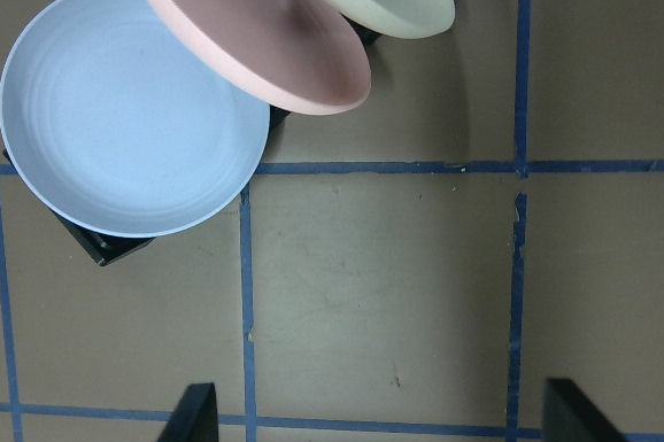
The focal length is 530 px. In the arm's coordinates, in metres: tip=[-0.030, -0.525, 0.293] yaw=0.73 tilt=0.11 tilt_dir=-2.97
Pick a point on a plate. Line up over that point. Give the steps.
Plate: pixel (132, 140)
Where the gripper would land: (385, 249)
Offset right in the image ≈ -0.214 m
Offset up in the image ≈ 0.099 m
Image right, in the arm's axes = (cos(yaw), sin(yaw)) = (cos(0.73), sin(0.73)) = (0.745, 0.667)
Image up, in the arm's axes = (-sin(yaw), cos(yaw)) = (-0.667, 0.745)
Move = offset right · image right + offset up · image up = -0.214 · (0.745, 0.667) + 0.099 · (-0.667, 0.745) = (-0.225, -0.069) m
New position = tip + move = (-0.030, -0.525) + (-0.225, -0.069) = (-0.255, -0.594) m
Distance to move = √((-0.225)² + (-0.069)²) = 0.235 m
Lined up already (within 0.02 m)? 0.235 ≥ 0.02, so no
